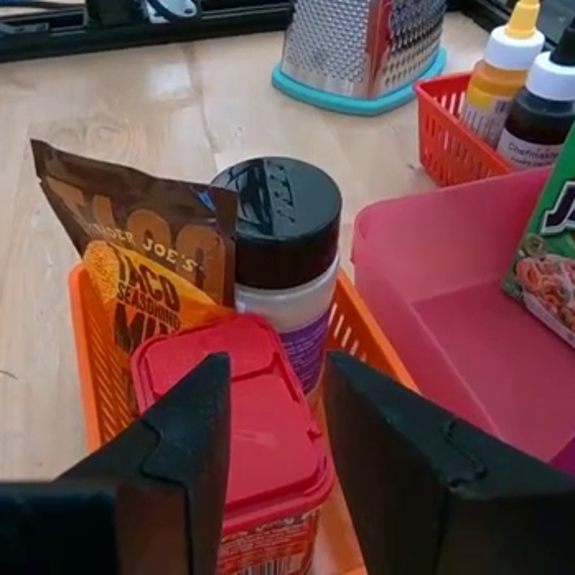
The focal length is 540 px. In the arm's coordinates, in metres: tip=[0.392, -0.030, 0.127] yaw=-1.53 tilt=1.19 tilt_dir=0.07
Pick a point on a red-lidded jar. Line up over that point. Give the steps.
Red-lidded jar: at (280, 473)
Going straight down, the gripper lands at: (275, 476)
Gap right in the image: about 0.002 m
Gap up in the image: about 0.001 m
Image right, in the arm's axes = (cos(yaw), sin(yaw)) = (cos(-1.53), sin(-1.53)) = (0.041, -0.999)
Image up, in the arm's axes = (-sin(yaw), cos(yaw)) = (0.999, 0.041)
Move = gap right * image right + gap up * image up = 0.002 * (0.041, -0.999) + 0.001 * (0.999, 0.041) = (0.001, -0.002) m
New position = tip + move = (0.392, -0.030) + (0.001, -0.002) = (0.393, -0.032) m
Length of the move = sqrt(0.001^2 + (-0.002)^2) = 0.002 m
Lined up before the move (within 0.02 m)? 0.002 < 0.02, so yes
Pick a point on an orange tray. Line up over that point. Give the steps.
Orange tray: at (355, 333)
Going straight down, the gripper lands at: (275, 476)
Gap right in the image: about 0.037 m
Gap up in the image: about 0.079 m
Image right, in the arm's axes = (cos(yaw), sin(yaw)) = (cos(-1.53), sin(-1.53)) = (0.041, -0.999)
Image up, in the arm's axes = (-sin(yaw), cos(yaw)) = (0.999, 0.041)
Move = gap right * image right + gap up * image up = 0.037 * (0.041, -0.999) + 0.079 * (0.999, 0.041) = (0.080, -0.034) m
New position = tip + move = (0.392, -0.030) + (0.080, -0.034) = (0.472, -0.064) m
Length of the move = sqrt(0.080^2 + (-0.034)^2) = 0.087 m
Lined up before the move (within 0.02 m)? 0.087 >= 0.02, so no
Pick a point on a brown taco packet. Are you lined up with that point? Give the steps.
Brown taco packet: at (149, 226)
Going straight down, the gripper lands at: (275, 476)
Gap right in the image: about -0.035 m
Gap up in the image: about 0.069 m
Image right, in the arm's axes = (cos(yaw), sin(yaw)) = (cos(-1.53), sin(-1.53)) = (0.041, -0.999)
Image up, in the arm's axes = (-sin(yaw), cos(yaw)) = (0.999, 0.041)
Move = gap right * image right + gap up * image up = -0.035 * (0.041, -0.999) + 0.069 * (0.999, 0.041) = (0.067, 0.038) m
New position = tip + move = (0.392, -0.030) + (0.067, 0.038) = (0.459, 0.008) m
Length of the move = sqrt(0.067^2 + 0.038^2) = 0.077 m
Lined up (within 0.02 m)? 0.077 >= 0.02, so no
